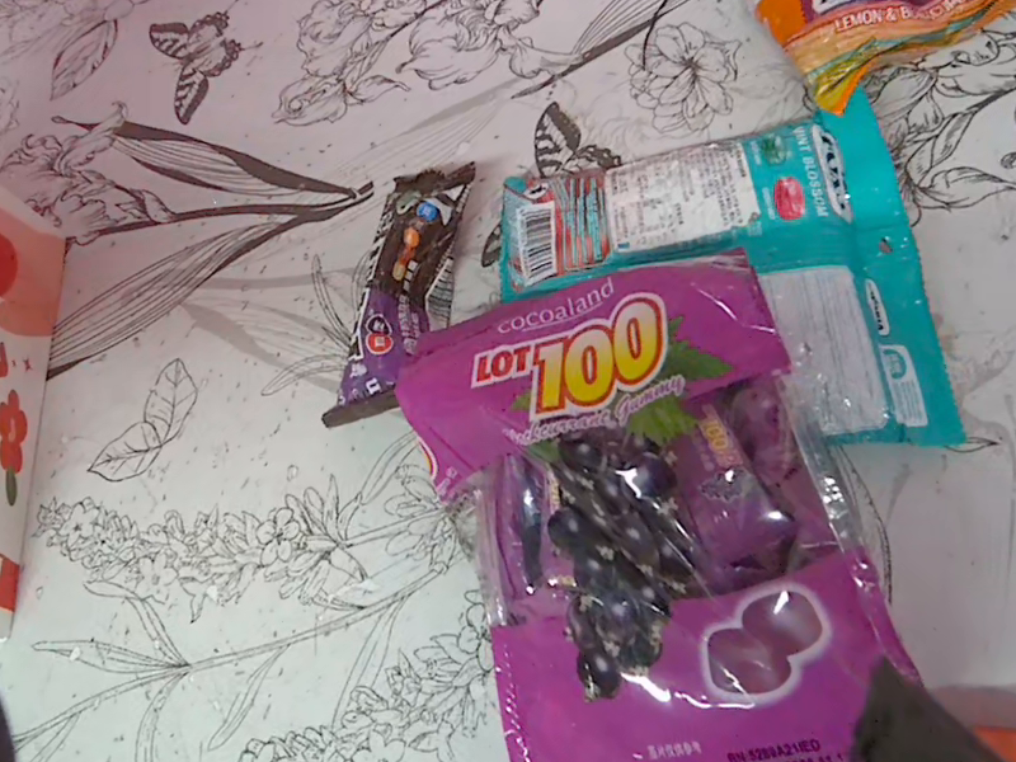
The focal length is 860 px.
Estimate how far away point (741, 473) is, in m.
0.246
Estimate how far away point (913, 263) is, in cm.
33.1
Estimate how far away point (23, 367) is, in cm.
44.1
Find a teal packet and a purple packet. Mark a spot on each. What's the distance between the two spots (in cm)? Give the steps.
Teal packet: pixel (791, 193), depth ≈ 34.1 cm
Purple packet: pixel (427, 198), depth ≈ 39.3 cm
Difference across the image ≈ 14.5 cm
Depth difference = 39.3 - 34.1 = 5.2 cm
Straight-line distance = √(difference across the image² + depth difference²) = √(14.5² + 5.2²) = 15.4 cm
